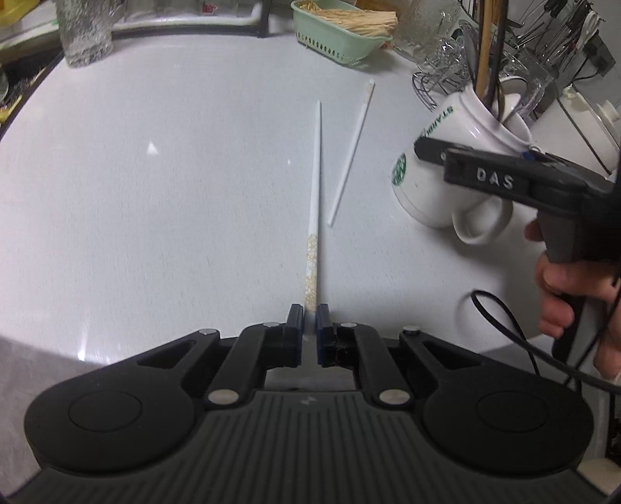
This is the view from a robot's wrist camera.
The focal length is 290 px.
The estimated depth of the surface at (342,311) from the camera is 0.205 meters.
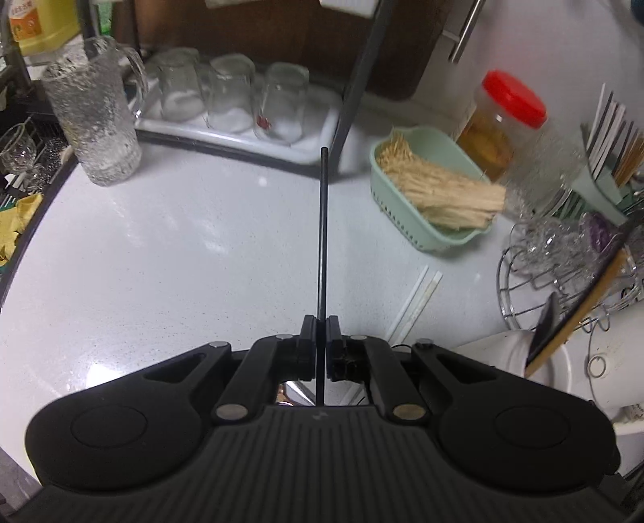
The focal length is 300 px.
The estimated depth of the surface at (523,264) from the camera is 0.328 meters.
